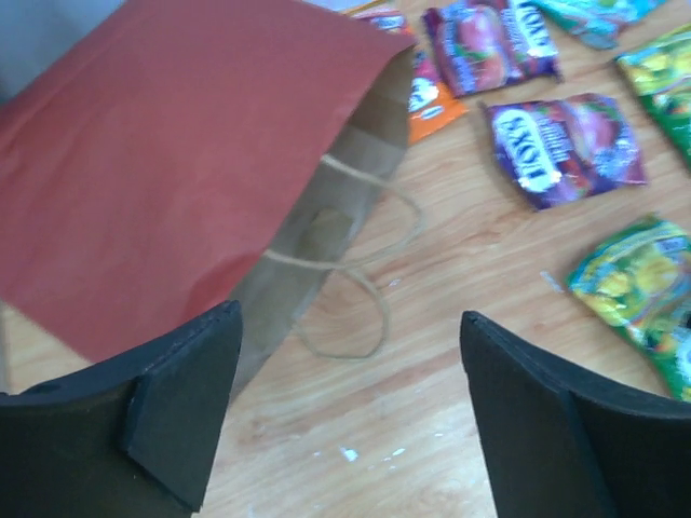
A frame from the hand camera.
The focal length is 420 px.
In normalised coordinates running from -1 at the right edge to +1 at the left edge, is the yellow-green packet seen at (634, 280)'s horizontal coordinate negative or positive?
Negative.
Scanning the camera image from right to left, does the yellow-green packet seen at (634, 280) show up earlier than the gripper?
Yes.
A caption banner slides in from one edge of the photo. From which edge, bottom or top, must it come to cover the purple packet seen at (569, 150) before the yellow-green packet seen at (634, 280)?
Top.
